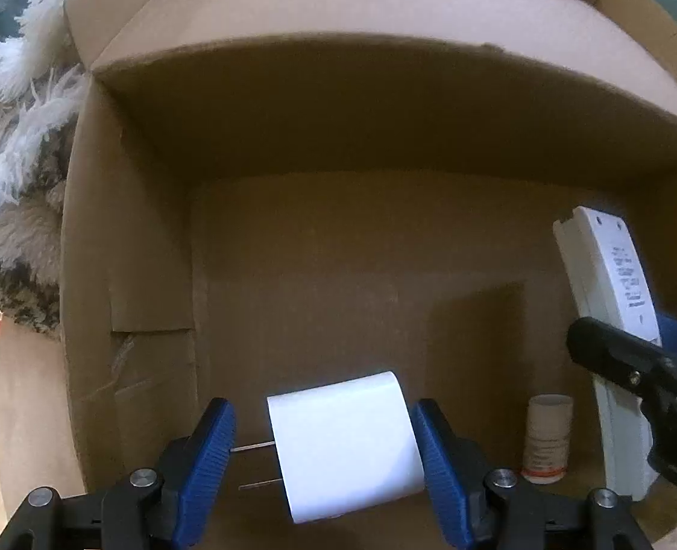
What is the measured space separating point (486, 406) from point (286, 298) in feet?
0.399

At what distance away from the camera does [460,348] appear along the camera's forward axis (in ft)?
0.606

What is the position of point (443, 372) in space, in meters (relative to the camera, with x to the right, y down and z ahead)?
(0.055, 0.050, 0.183)

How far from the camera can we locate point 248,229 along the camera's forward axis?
0.186m

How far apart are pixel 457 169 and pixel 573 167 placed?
0.225ft

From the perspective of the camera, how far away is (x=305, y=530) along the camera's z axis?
0.142 m

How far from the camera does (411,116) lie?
0.133 meters

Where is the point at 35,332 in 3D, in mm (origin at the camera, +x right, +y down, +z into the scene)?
(-211, 35, 194)

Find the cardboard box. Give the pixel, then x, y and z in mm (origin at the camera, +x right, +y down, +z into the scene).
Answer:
(128,234), at (-73, -15, 115)

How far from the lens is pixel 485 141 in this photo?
0.500 ft

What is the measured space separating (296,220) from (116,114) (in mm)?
106

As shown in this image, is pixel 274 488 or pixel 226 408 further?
pixel 274 488

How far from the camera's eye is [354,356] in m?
0.182

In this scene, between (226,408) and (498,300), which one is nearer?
(226,408)

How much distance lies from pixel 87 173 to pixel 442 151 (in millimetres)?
148

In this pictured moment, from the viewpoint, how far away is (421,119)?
0.135 m

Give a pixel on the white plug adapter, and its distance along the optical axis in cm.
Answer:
(345, 449), 9.7 cm

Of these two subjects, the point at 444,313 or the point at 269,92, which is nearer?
the point at 269,92

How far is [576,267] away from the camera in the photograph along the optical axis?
0.425 ft
